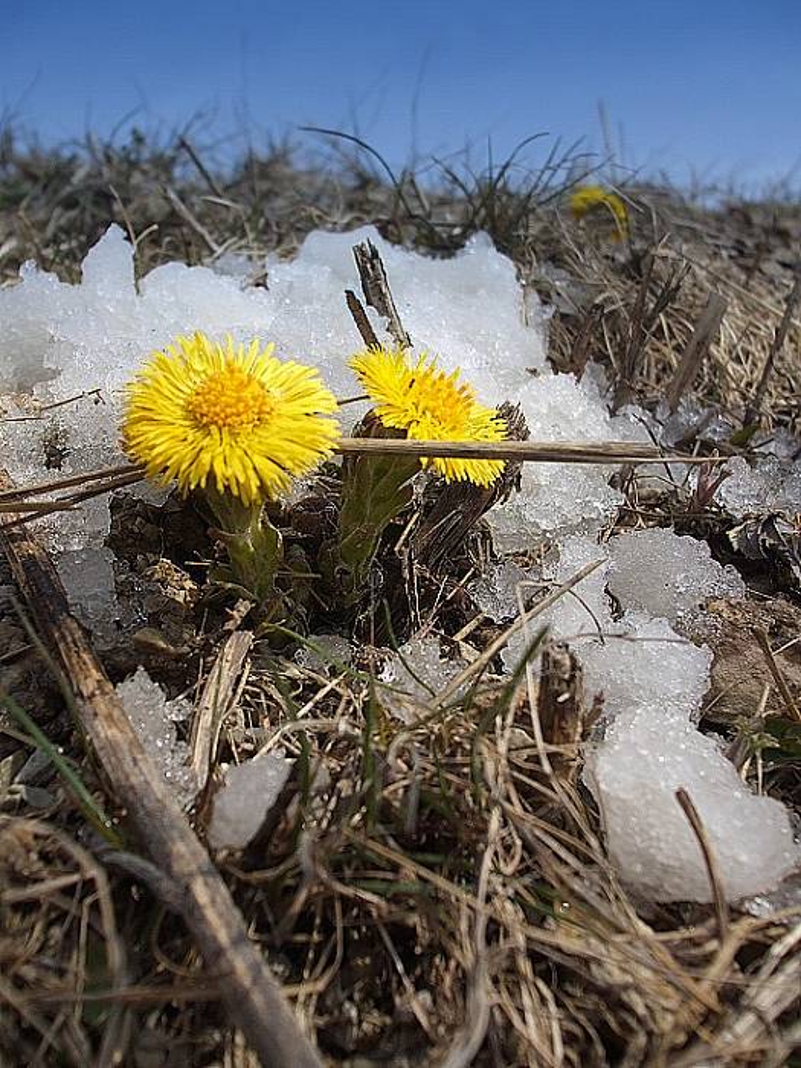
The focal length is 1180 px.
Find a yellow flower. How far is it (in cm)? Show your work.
Position in the image: (228, 418)
Edges: (125, 408), (337, 429)
Apparent span = sqrt((337 - 125)^2 + (429 - 408)^2) = 213 px
Real span: about 2.7 cm
Distance from the camera = focal length * real span / apparent span = 1180 * 2.7 / 213 = 15.0 cm
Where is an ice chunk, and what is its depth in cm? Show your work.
Position in the image: (664, 824)
Edges: (604, 742), (771, 887)
Apparent span = sqrt((771 - 604)^2 + (887 - 742)^2) = 221 px
Real span: about 2.7 cm
Distance from the camera = focal length * real span / apparent span = 1180 * 2.7 / 221 = 14.4 cm
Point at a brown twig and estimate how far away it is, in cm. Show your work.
Position in the image: (218, 702)
Edges: (199, 791), (241, 630)
Apparent span = sqrt((241 - 199)^2 + (791 - 630)^2) = 166 px
Real span: about 2.2 cm
Distance from the camera = focal length * real span / apparent span = 1180 * 2.2 / 166 = 15.6 cm
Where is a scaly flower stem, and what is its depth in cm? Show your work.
Position in the image: (366, 519)
Edges: (339, 592), (389, 456)
Apparent span = sqrt((389 - 339)^2 + (592 - 456)^2) = 145 px
Real span: about 2.1 cm
Distance from the camera = focal length * real span / apparent span = 1180 * 2.1 / 145 = 17.1 cm
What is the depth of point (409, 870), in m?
0.136
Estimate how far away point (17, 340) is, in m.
0.212
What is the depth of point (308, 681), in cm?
16.8
